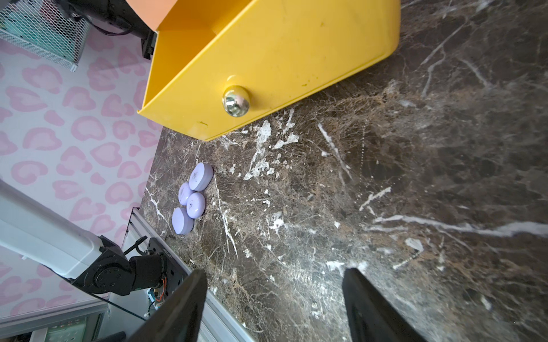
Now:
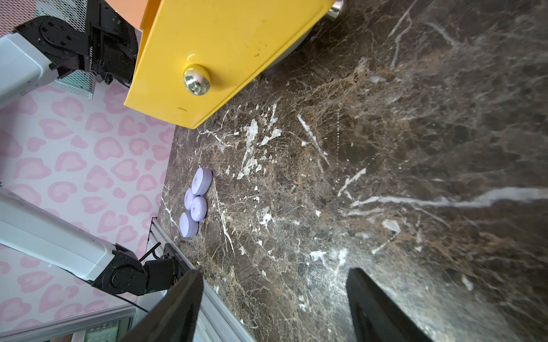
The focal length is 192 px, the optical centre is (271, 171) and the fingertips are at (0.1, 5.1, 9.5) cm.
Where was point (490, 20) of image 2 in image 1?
[522, 69]
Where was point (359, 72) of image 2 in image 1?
[388, 93]
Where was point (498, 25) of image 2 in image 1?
[529, 75]
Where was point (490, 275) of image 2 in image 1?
[507, 297]
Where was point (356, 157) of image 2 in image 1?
[381, 175]
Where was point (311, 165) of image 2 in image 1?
[332, 176]
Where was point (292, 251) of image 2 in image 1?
[306, 259]
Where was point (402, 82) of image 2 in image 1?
[433, 111]
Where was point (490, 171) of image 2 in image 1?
[513, 205]
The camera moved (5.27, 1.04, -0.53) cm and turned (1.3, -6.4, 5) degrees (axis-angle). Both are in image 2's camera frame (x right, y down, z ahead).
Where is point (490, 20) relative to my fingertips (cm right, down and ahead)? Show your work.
Match in image 1: (522, 69)
Lens distortion: small
With the camera's turn undone = (522, 69) rotated by (-1.3, 6.4, -5) degrees = (573, 32)
Parallax in x = 573 − 490 = 83 px
Pixels from centre = 573 − 271 = 302 px
Depth = (focal length × move right − pixels from centre × move ahead) ÷ parallax = (192 × 5.27 − 302 × (-0.53)) ÷ 83 = (1011.84 − (-160.06)) ÷ 83 = 1171.9 ÷ 83 = 14.1 cm
Right of the camera ≈ 16.1 cm
Down from the camera ≈ -10.4 cm
From the fingertips = (right, down, depth) − fingertips = (16.1, -10.4, 14.1) − (0.1, 5.1, 9.5) = (16.0, -15.5, 4.6) cm
Between the fingers? no
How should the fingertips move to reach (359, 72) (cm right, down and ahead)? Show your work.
Match in image 1: (388, 93)
Lens distortion: small
With the camera's turn undone = (388, 93) rotated by (-1.3, 6.4, -5) degrees = (410, 81)
Parallax in x = 410 − 359 = 51 px
Pixels from centre = 410 − 271 = 139 px
Depth = (focal length × move right − pixels from centre × move ahead) ÷ parallax = (192 × 5.27 − 139 × (-0.53)) ÷ 51 = (1011.84 − (-73.67)) ÷ 51 = 1085.51 ÷ 51 = 21.3 cm
Right of the camera ≈ 9.7 cm
Down from the camera ≈ -10.2 cm
From the fingertips = (right, down, depth) − fingertips = (9.7, -10.2, 21.3) − (0.1, 5.1, 9.5) = (9.6, -15.3, 11.8) cm
Between the fingers? no
